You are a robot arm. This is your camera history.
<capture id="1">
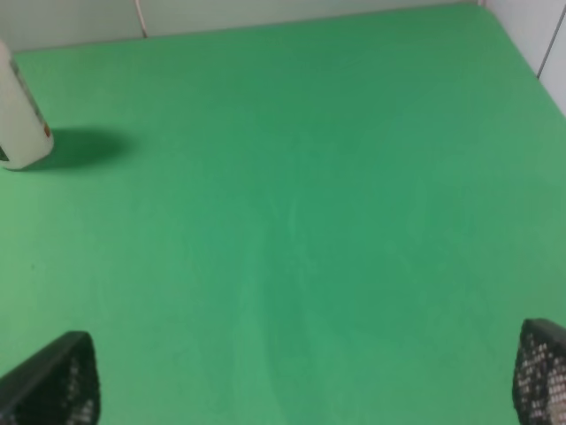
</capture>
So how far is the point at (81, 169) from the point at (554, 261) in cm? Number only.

40.6

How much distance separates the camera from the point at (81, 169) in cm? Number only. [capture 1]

49.1

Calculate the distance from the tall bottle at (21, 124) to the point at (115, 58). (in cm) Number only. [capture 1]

18.6

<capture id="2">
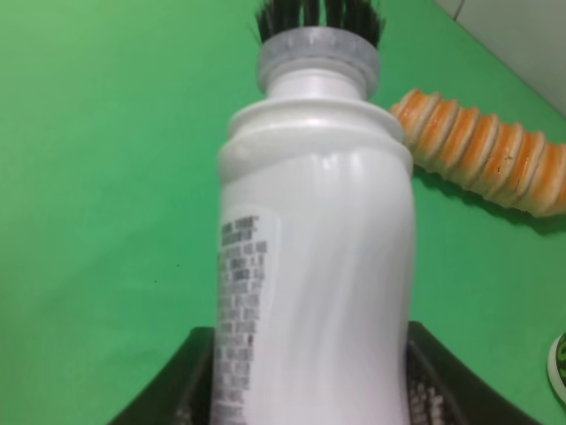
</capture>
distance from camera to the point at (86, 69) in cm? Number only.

37.4

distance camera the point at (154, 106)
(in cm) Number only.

36.9

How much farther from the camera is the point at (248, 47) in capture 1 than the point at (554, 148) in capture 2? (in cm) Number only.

26.2

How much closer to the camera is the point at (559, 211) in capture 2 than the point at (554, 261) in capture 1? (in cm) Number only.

5.4

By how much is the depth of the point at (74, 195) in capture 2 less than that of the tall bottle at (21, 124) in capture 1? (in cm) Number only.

12.7

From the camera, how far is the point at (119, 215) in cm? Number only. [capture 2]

32.5

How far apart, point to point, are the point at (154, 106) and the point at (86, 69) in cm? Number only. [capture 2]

5.5

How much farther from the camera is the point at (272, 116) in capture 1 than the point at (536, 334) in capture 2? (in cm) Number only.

20.5

